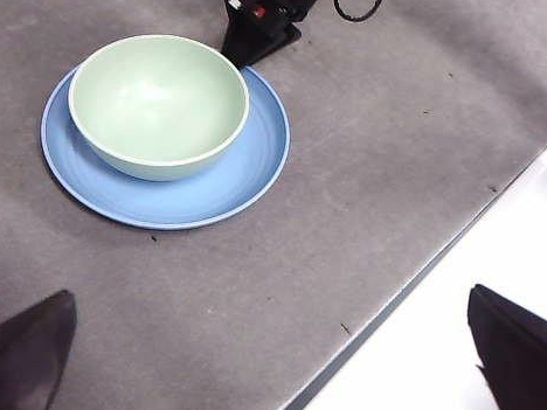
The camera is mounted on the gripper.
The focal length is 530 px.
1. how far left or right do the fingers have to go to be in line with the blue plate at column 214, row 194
5.0 centimetres left.
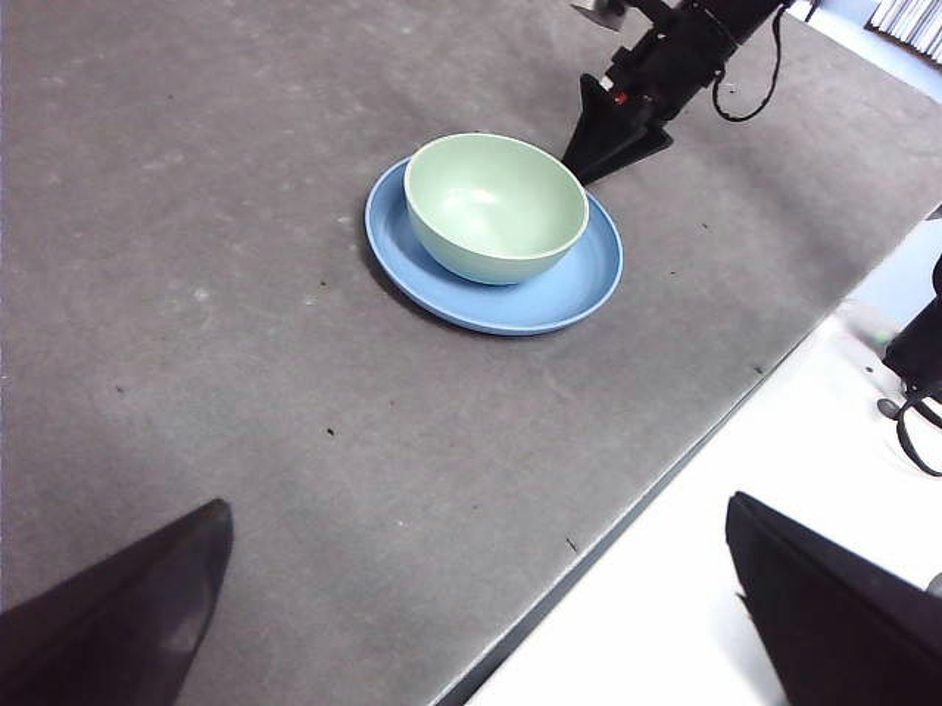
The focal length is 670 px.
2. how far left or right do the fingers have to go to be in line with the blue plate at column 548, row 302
4.8 centimetres right.
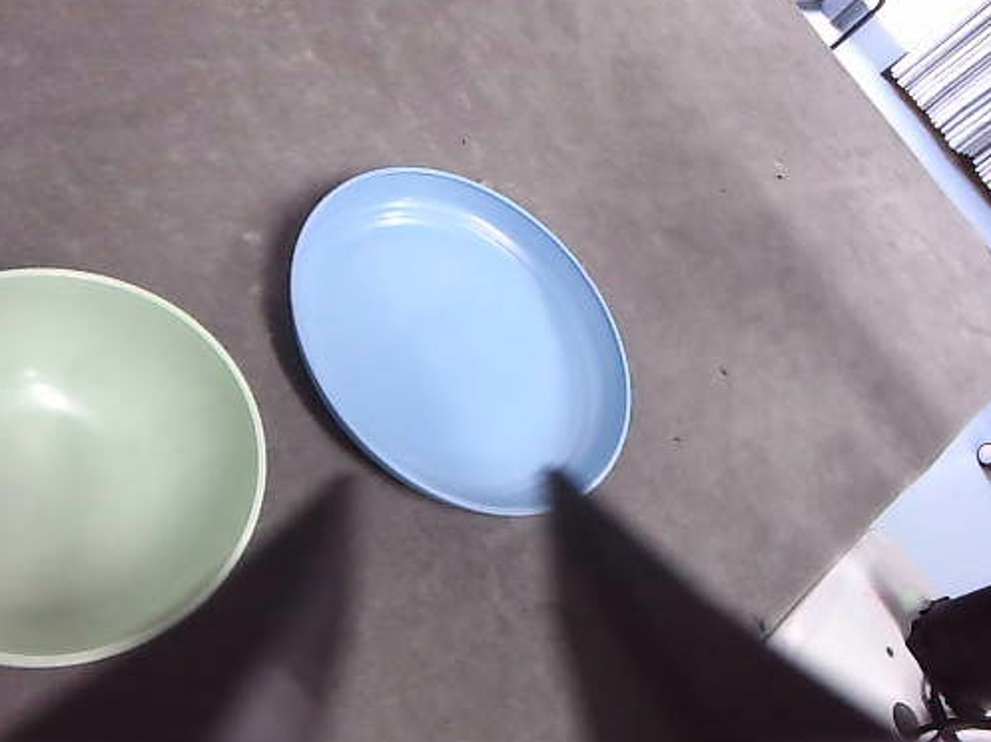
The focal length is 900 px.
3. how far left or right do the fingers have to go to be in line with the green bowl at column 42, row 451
15.8 centimetres left.
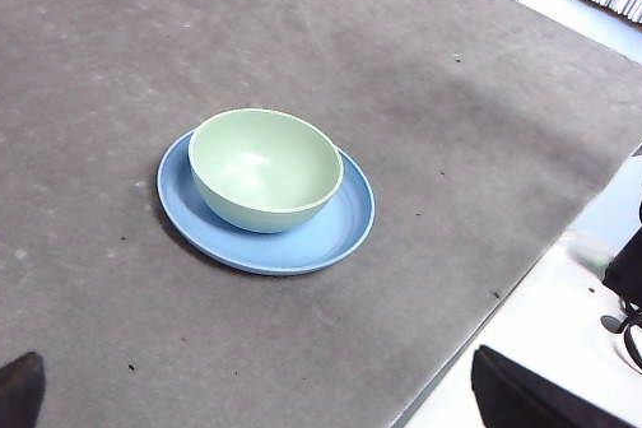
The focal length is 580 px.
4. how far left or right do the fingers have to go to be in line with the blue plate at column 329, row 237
6.0 centimetres right.
